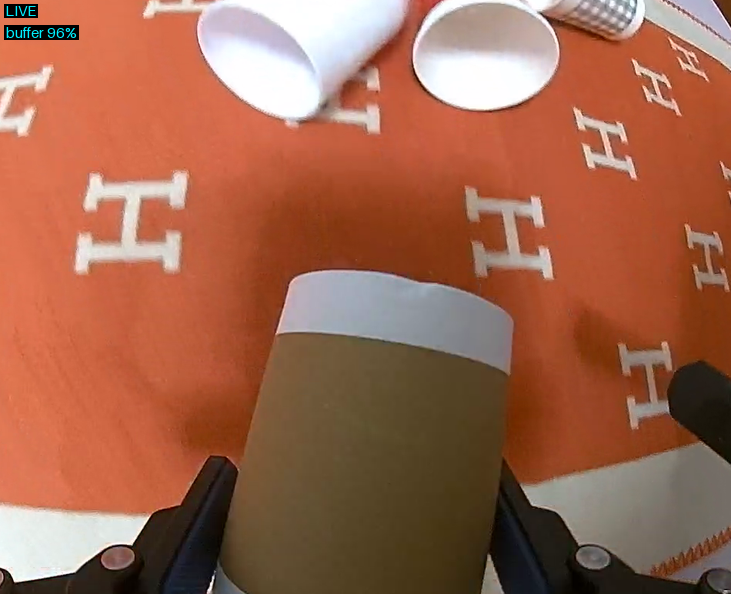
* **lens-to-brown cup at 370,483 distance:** 79mm.
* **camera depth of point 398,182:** 222mm.
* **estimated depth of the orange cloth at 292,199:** 206mm.
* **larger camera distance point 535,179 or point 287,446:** Point 535,179.
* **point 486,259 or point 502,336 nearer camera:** Point 502,336.
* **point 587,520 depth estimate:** 201mm.
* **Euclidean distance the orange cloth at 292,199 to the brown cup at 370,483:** 151mm.
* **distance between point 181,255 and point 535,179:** 186mm.
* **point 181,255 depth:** 187mm.
